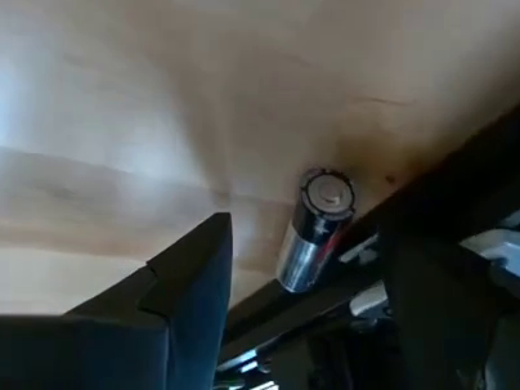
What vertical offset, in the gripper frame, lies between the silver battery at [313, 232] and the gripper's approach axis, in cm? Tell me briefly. 0.2 cm up.
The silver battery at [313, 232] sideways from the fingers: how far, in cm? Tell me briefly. Estimate: 0.2 cm right.
